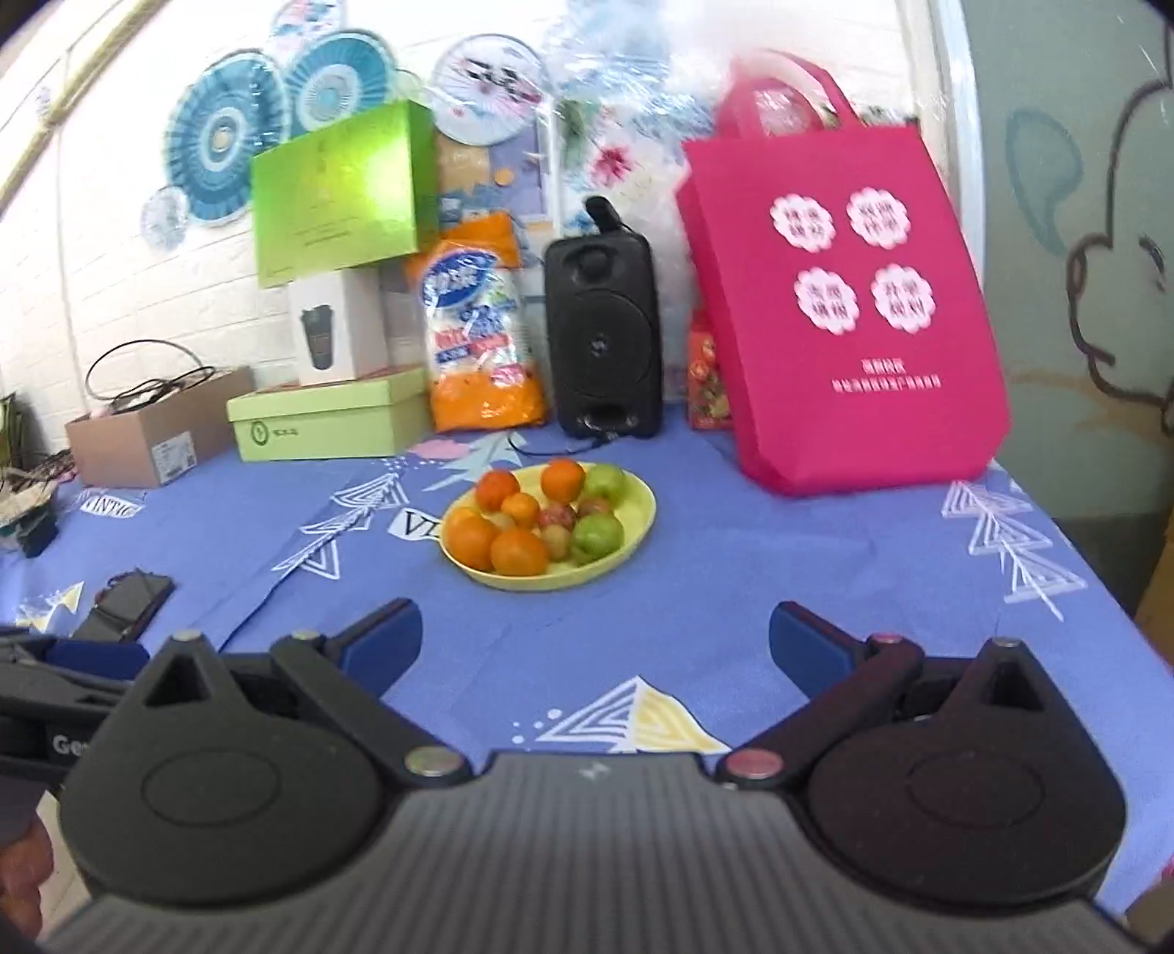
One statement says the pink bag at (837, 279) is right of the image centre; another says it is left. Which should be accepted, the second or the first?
the first
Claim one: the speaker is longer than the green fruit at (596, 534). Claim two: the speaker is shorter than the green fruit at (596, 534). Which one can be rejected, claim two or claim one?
claim two
